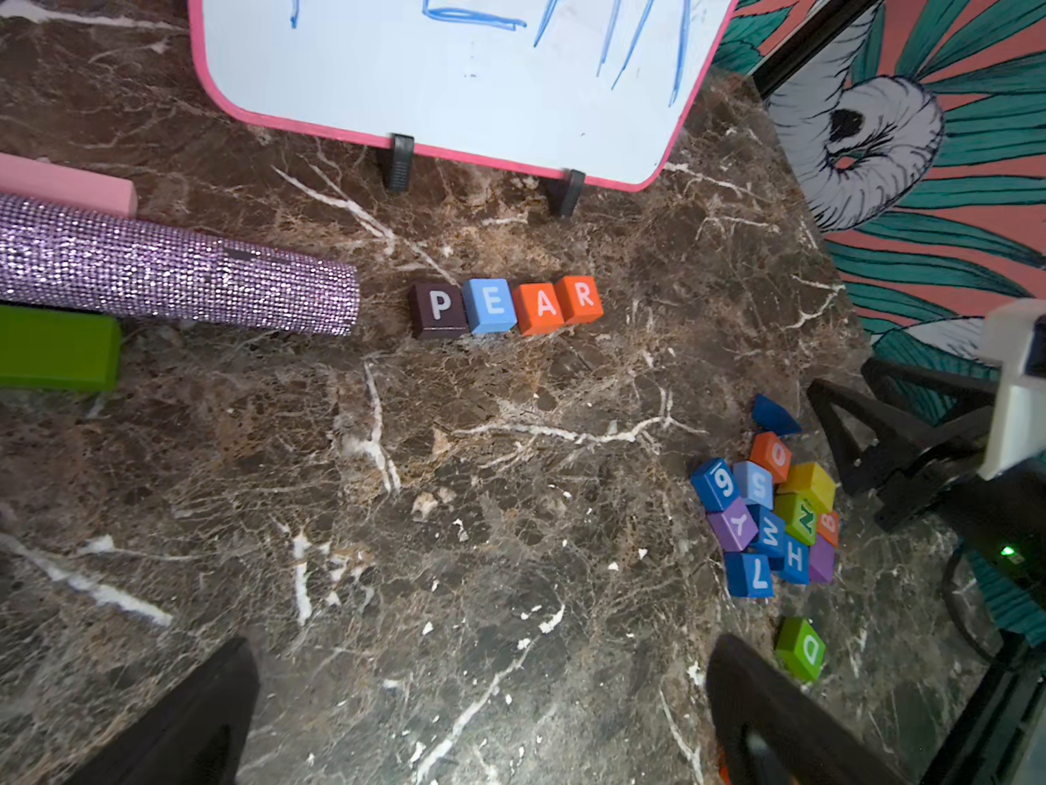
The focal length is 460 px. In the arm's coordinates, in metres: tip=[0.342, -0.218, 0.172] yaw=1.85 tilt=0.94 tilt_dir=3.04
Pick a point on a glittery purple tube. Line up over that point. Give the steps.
Glittery purple tube: at (83, 256)
Going straight down, the gripper lands at: (337, 622)
Error right in the image ≈ -0.122 m
Error up in the image ≈ 0.130 m
Image right, in the arm's axes = (cos(yaw), sin(yaw)) = (cos(1.85), sin(1.85)) = (-0.276, 0.961)
Image up, in the arm's axes = (-sin(yaw), cos(yaw)) = (-0.961, -0.276)
Move = error right × image right + error up × image up = -0.122 × (-0.276, 0.961) + 0.130 × (-0.961, -0.276) = (-0.091, -0.153) m
Goal = tip + move = (0.342, -0.218) + (-0.091, -0.153) = (0.251, -0.371) m
Distance to move = √((-0.091)² + (-0.153)²) = 0.178 m
Lined up before moving (within 0.02 m)? 0.178 ≥ 0.02, so no
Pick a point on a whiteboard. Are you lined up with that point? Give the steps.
Whiteboard: at (460, 71)
Going straight down, the gripper lands at: (337, 622)
Error right in the image ≈ 0.028 m
Error up in the image ≈ 0.289 m
Image right, in the arm's axes = (cos(yaw), sin(yaw)) = (cos(1.85), sin(1.85)) = (-0.276, 0.961)
Image up, in the arm's axes = (-sin(yaw), cos(yaw)) = (-0.961, -0.276)
Move = error right × image right + error up × image up = 0.028 × (-0.276, 0.961) + 0.289 × (-0.961, -0.276) = (-0.285, -0.053) m
Goal = tip + move = (0.342, -0.218) + (-0.285, -0.053) = (0.057, -0.271) m
Distance to move = √((-0.285)² + (-0.053)²) = 0.290 m
Lined up (within 0.02 m)? 0.290 ≥ 0.02, so no
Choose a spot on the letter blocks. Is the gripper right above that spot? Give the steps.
Letter blocks: at (541, 307)
Going straight down, the gripper lands at: (337, 622)
Error right in the image ≈ 0.113 m
Error up in the image ≈ 0.184 m
Image right, in the arm's axes = (cos(yaw), sin(yaw)) = (cos(1.85), sin(1.85)) = (-0.276, 0.961)
Image up, in the arm's axes = (-sin(yaw), cos(yaw)) = (-0.961, -0.276)
Move = error right × image right + error up × image up = 0.113 × (-0.276, 0.961) + 0.184 × (-0.961, -0.276) = (-0.208, 0.058) m
Goal = tip + move = (0.342, -0.218) + (-0.208, 0.058) = (0.134, -0.160) m
Distance to move = √((-0.208)² + 0.058²) = 0.216 m
Lined up (within 0.02 m)? 0.216 ≥ 0.02, so no
